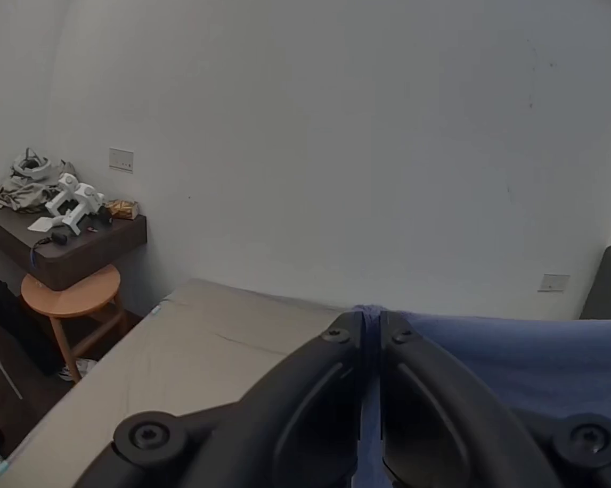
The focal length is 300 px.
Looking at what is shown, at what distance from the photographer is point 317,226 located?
1239mm

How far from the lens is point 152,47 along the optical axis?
3.666 ft

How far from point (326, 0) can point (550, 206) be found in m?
1.31

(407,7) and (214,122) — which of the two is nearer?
(407,7)

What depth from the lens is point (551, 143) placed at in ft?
3.02

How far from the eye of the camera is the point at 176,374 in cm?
89.1

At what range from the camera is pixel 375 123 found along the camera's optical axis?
105.3 cm

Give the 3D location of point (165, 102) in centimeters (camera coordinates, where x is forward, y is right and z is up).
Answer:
(119.2, -66.0, 59.3)

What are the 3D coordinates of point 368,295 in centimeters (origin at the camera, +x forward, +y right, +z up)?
(130.4, 26.9, -22.9)

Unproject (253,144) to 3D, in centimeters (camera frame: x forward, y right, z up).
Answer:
(117.3, -21.8, 39.1)

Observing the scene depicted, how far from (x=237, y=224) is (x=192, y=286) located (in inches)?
14.75

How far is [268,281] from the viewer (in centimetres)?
137.5

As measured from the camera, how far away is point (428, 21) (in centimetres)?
86.9

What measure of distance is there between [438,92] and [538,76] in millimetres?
469

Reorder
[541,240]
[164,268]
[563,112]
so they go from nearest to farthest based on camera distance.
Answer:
[563,112], [541,240], [164,268]

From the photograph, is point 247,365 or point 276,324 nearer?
point 247,365

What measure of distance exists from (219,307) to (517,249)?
1308 mm

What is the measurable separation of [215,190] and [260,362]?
0.72 m

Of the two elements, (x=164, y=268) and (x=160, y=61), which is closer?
(x=160, y=61)

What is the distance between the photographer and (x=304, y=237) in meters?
1.26

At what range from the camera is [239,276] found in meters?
1.40

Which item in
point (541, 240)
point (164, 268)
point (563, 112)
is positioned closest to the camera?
point (563, 112)

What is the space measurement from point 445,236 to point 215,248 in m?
1.01
